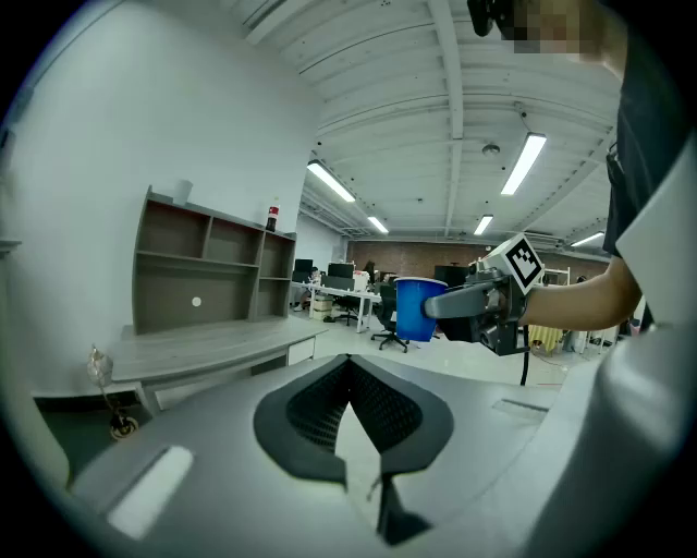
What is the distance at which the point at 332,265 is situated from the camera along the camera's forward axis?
346.9 centimetres

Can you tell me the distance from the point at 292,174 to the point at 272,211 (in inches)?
17.67

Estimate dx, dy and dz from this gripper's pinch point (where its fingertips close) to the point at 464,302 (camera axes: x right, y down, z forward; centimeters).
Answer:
(13.1, -2.2, 6.2)

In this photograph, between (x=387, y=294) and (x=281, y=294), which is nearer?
(x=281, y=294)

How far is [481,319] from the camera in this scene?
0.213m

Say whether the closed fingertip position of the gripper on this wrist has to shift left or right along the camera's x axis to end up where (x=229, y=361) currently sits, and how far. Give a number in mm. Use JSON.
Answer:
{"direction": "left", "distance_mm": 432}

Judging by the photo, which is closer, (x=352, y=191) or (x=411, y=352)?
(x=411, y=352)

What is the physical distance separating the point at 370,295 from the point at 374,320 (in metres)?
1.293

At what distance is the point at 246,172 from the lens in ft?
2.716

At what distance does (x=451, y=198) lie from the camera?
8.563 feet

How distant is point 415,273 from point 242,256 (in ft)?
15.919

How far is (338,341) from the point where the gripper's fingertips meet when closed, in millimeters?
2552

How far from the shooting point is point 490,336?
184 millimetres

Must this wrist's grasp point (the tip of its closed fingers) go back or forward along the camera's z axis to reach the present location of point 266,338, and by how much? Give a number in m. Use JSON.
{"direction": "forward", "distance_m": 0.606}

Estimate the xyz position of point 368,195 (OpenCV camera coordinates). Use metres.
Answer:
(0.451, -1.781, 3.402)

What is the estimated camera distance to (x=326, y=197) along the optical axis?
12.079 feet

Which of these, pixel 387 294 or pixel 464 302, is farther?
pixel 387 294

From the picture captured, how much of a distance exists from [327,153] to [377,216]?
2443mm

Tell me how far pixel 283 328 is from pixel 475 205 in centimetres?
409.9

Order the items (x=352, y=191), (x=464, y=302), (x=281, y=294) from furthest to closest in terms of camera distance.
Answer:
(x=352, y=191)
(x=281, y=294)
(x=464, y=302)

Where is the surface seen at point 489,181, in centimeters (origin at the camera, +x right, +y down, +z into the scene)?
(238.4, -160.2, 203.5)

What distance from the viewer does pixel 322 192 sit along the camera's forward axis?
3452mm

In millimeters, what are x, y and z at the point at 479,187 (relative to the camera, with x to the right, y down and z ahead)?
(2370, -1593, 2287)

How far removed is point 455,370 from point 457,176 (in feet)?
8.805

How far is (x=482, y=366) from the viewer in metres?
1.718

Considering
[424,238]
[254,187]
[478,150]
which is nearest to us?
[254,187]

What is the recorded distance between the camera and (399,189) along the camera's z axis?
2.963m
